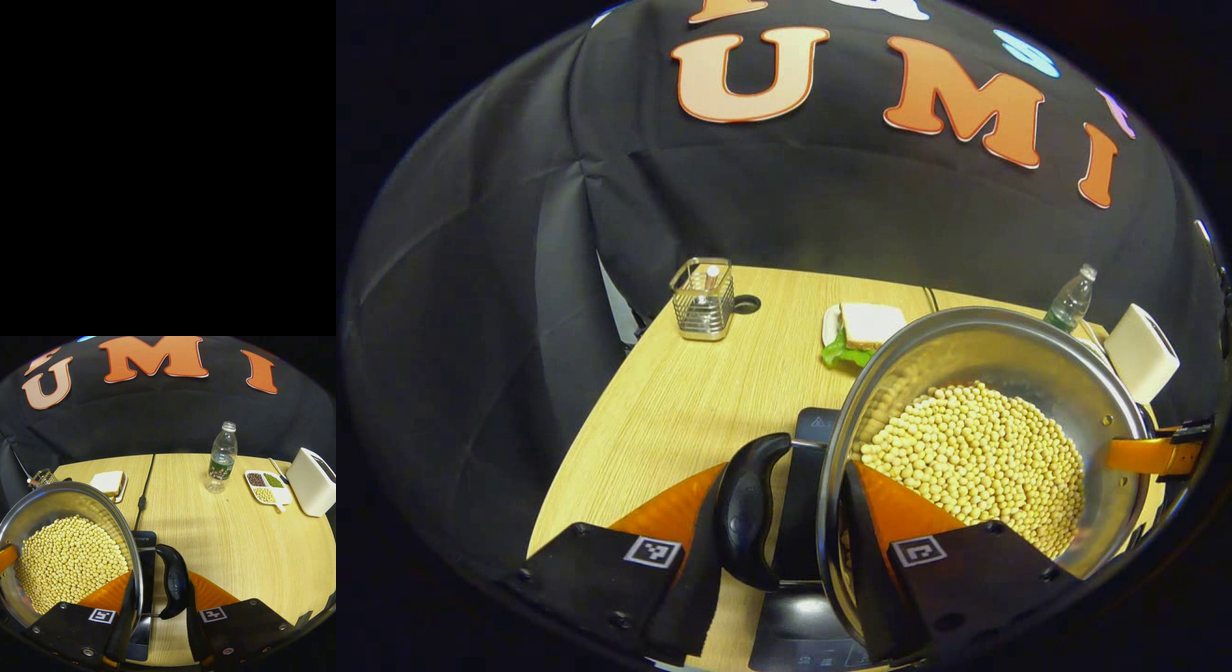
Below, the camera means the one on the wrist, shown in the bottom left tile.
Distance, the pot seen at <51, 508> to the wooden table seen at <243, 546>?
around 393 mm
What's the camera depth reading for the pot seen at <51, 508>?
around 188 mm
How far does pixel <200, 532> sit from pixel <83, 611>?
around 320 mm
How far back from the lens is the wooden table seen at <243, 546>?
around 318 mm
